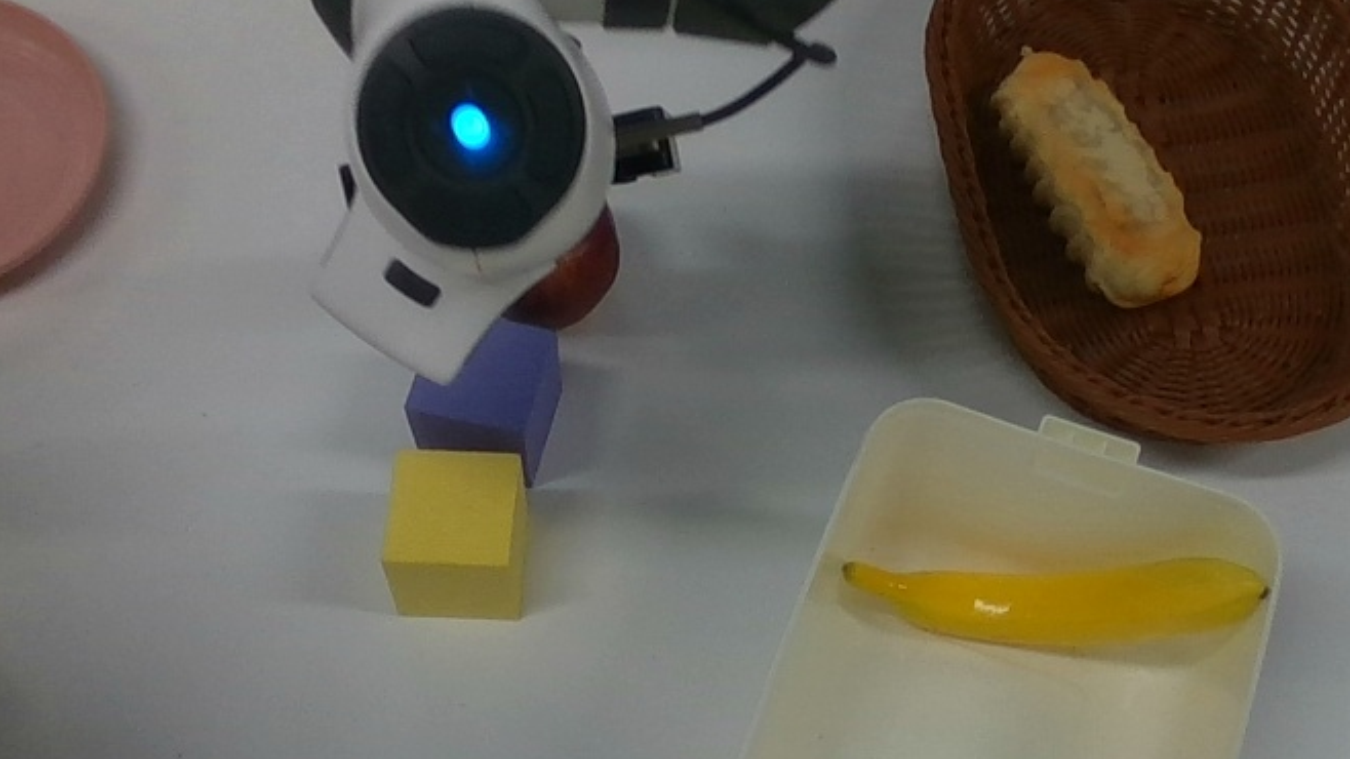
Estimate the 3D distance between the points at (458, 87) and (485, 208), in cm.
3.6
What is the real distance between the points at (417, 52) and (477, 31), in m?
0.02
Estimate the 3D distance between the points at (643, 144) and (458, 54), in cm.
25.7
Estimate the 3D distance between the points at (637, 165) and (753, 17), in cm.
19.5
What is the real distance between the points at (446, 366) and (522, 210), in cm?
16.0
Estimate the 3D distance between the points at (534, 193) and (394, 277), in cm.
15.4
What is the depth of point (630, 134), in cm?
78.6
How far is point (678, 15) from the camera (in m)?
0.60
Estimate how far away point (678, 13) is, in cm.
60.3
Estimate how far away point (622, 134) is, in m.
0.79
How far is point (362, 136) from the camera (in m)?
0.54
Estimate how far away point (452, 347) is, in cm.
69.9
